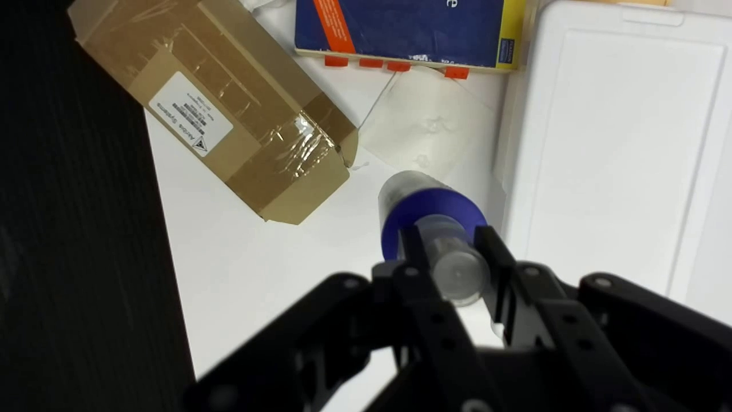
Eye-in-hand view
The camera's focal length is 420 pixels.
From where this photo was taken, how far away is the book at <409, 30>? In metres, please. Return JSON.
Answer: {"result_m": 0.440}
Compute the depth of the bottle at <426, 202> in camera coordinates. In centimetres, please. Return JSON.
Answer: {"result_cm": 18.8}
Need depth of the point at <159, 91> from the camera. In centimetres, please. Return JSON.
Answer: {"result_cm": 43.1}
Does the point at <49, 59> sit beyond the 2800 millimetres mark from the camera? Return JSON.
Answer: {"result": false}
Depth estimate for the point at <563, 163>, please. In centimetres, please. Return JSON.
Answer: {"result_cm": 41.1}
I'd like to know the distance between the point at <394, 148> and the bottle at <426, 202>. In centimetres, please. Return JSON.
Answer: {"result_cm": 33.2}
